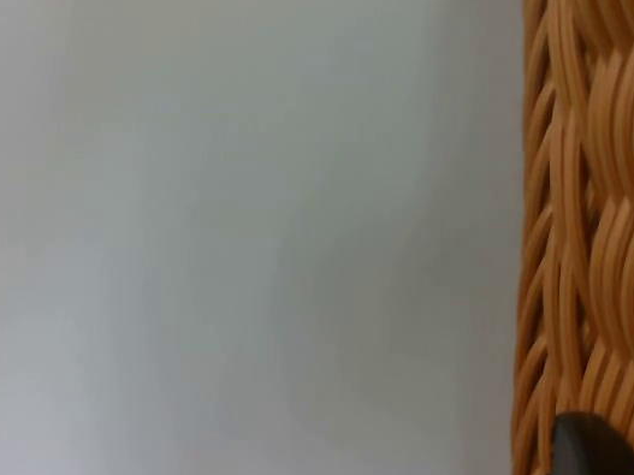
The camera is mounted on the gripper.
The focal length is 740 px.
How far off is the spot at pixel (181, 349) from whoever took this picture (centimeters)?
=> 23 centimeters
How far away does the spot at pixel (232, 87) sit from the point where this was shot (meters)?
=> 0.24 meters
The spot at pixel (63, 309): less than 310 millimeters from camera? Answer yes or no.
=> yes
